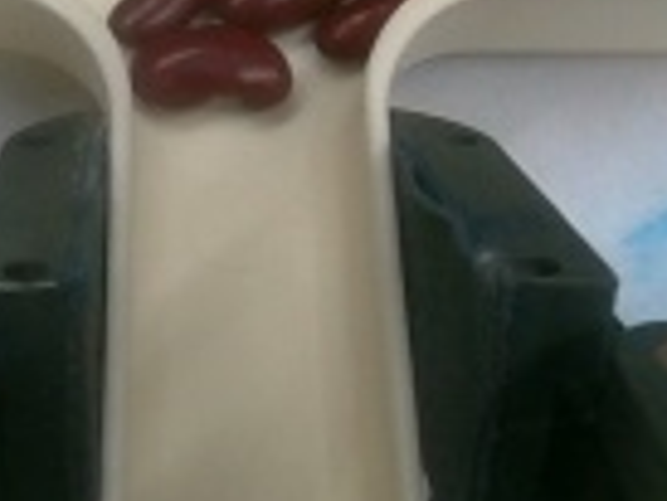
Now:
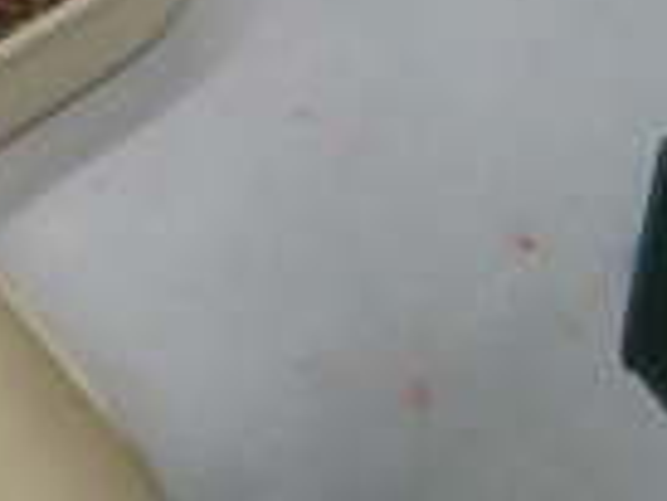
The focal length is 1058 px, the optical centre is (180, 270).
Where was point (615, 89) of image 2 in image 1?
[581, 73]
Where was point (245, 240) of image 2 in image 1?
hidden
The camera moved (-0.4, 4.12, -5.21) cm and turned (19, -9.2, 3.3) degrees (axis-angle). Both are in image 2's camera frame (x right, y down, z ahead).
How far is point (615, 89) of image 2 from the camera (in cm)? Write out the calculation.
Same point in image 1: (581, 73)
Lens distortion: small
With the camera's turn undone = (581, 73) rotated by (-19, 9.2, -3.3) degrees = (783, 397)
Parallax in y = 397 − 89 = 308 px
Pixels from centre = 397 − 270 = 127 px
Depth = (focal length × move down − pixels from centre × move ahead) ÷ parallax = (1058 × 4.12 − 127 × (-5.21)) ÷ 308 = (4358.96 − (-661.67)) ÷ 308 = 5020.63 ÷ 308 = 16.3 cm
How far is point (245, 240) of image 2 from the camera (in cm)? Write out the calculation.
Same point in image 1: hidden, so can't triangulate
Estimated depth ≈ 15.9 cm
